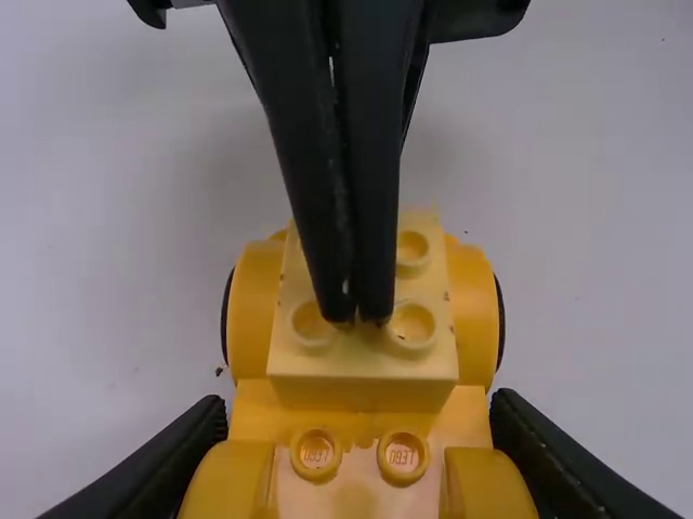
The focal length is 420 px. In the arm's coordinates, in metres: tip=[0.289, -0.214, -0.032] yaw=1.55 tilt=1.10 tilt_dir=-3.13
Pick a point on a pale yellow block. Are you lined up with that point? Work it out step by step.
Pale yellow block: pixel (364, 364)
Spot straight below the gripper: (357, 416)
Error right in the picture ≈ 0.003 m
Error up in the picture ≈ -0.001 m
Picture right, in the arm's axes = (cos(yaw), sin(yaw)) = (cos(1.55), sin(1.55)) = (0.021, 1.000)
Picture up, in the arm's axes = (-sin(yaw), cos(yaw)) = (-1.000, 0.021)
Move = error right × picture right + error up × picture up = 0.003 × (0.021, 1.000) + (-0.001) × (-1.000, 0.021) = (0.001, 0.003) m
Target = tip + move = (0.289, -0.214) + (0.001, 0.003) = (0.290, -0.211) m
Distance to move = √(0.001² + 0.003²) = 0.003 m
Lined up (within 0.02 m)? 0.003 < 0.02, so yes
